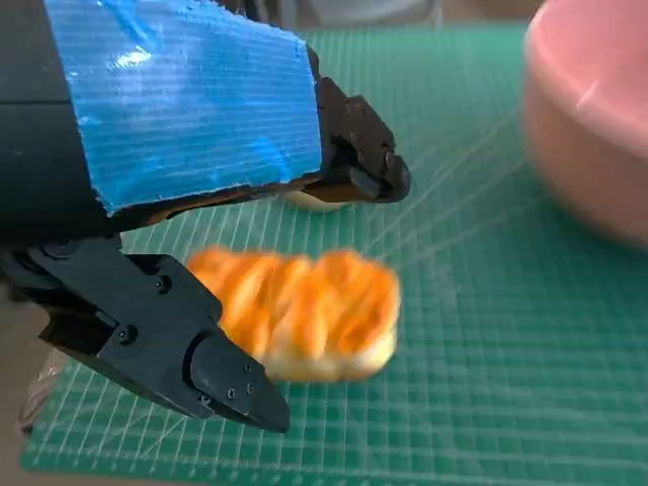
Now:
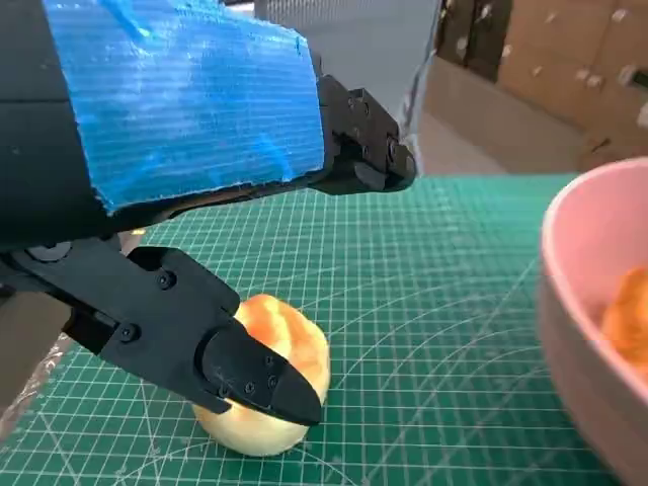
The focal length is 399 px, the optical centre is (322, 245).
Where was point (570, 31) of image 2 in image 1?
out of view
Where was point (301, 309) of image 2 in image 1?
hidden
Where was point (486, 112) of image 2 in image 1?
out of view
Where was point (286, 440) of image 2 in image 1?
hidden
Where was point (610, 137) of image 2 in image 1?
out of view
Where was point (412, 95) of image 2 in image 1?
out of view
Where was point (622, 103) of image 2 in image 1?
out of view
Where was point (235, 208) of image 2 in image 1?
hidden
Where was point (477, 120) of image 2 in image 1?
out of view
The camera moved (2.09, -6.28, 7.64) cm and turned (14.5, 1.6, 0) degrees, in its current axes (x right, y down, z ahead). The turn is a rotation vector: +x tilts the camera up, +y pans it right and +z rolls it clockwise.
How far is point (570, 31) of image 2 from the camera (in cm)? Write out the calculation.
In image 1: out of view, so can't triangulate
Depth by eye ≈ 168.1 cm
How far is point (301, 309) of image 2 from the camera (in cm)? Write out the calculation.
In image 1: hidden, so can't triangulate
Depth by eye ≈ 25.8 cm
